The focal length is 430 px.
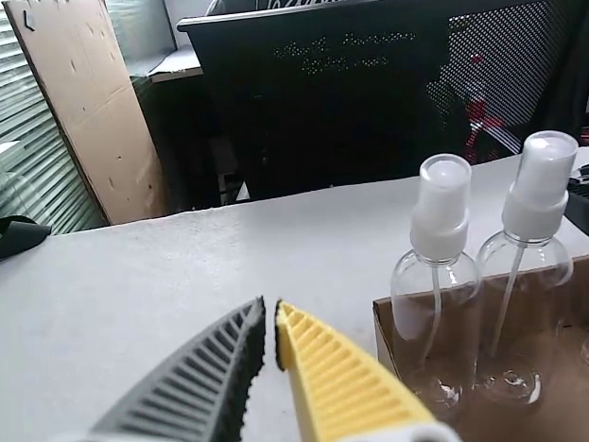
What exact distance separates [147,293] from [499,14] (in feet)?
1.808

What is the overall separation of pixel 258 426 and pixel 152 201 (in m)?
1.661

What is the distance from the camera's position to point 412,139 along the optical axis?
67.2 cm

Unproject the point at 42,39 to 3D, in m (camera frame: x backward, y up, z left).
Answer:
(-1.175, 0.500, 0.694)

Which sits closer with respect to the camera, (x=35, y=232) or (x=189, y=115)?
(x=35, y=232)

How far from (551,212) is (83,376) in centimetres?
35.0

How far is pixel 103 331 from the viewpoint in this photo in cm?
39.1

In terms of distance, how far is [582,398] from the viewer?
0.272 meters

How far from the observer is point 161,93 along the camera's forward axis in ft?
6.736

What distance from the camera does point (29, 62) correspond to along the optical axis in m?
1.146

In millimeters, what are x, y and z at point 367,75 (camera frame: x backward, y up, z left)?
(-599, 204, -102)

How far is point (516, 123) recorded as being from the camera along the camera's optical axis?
0.663 metres

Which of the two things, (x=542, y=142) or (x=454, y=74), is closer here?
(x=542, y=142)

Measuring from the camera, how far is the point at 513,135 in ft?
2.222

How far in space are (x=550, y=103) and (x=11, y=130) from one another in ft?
3.917

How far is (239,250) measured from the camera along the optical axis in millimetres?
449

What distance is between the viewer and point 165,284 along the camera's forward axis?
42.8cm

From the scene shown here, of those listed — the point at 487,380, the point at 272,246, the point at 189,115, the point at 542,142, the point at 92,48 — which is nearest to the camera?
the point at 542,142

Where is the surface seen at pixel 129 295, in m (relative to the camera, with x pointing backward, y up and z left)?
(-0.429, -0.074, 0.166)

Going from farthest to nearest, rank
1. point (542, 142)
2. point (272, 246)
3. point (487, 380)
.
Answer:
point (272, 246) > point (487, 380) > point (542, 142)

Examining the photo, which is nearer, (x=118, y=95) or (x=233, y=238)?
(x=233, y=238)

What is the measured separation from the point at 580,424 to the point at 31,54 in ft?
4.484

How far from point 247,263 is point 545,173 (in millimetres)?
303
